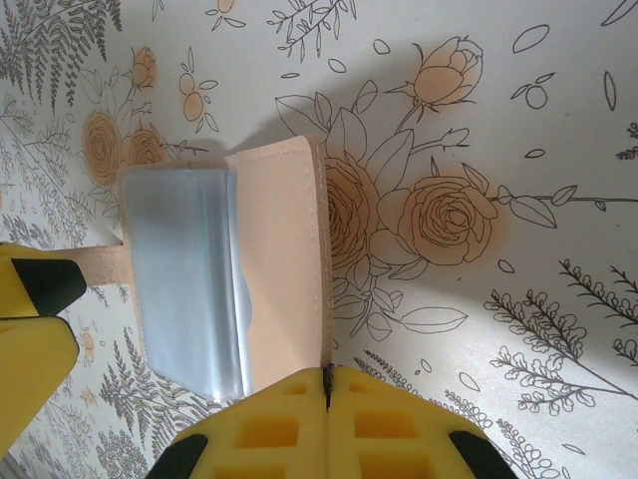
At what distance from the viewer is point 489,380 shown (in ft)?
0.365

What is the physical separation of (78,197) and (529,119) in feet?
0.789

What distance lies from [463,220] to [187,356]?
0.130 m

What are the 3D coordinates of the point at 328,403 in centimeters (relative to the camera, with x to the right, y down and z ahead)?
(0.1, 3.1, 7.3)

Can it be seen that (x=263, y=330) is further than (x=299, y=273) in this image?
Yes

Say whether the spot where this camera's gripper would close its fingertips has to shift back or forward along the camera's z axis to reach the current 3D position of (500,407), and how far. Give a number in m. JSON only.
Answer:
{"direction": "forward", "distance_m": 0.017}

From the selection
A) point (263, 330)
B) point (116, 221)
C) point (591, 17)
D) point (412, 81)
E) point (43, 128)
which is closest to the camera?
point (591, 17)

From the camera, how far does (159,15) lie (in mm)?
166

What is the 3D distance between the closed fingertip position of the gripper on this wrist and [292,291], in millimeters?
37

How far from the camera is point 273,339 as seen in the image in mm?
136

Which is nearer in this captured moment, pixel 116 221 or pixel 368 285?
pixel 368 285

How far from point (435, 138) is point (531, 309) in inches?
2.09

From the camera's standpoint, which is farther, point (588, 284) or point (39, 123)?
point (39, 123)

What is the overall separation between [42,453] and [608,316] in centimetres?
44.1

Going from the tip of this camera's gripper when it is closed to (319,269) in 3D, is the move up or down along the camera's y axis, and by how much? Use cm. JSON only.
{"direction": "up", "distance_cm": 2.7}

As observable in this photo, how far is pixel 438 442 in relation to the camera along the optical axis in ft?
0.198

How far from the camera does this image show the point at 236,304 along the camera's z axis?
153 mm

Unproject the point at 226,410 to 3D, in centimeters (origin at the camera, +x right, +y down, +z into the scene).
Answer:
(-1.8, 3.2, 7.1)

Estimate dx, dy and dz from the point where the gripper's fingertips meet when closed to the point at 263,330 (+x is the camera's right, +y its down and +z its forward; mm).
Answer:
(-22, -2, 48)

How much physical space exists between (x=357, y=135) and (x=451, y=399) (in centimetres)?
8.7

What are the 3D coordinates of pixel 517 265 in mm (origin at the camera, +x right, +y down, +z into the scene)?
(52, 7, 103)

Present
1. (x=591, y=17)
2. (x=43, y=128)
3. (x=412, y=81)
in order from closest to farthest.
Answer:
(x=591, y=17)
(x=412, y=81)
(x=43, y=128)

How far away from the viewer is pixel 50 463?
335 millimetres

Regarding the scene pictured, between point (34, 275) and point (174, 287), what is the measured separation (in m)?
0.052

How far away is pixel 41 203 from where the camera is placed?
263 mm

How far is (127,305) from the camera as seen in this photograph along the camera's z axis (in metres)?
0.219

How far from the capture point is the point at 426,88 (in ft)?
0.356
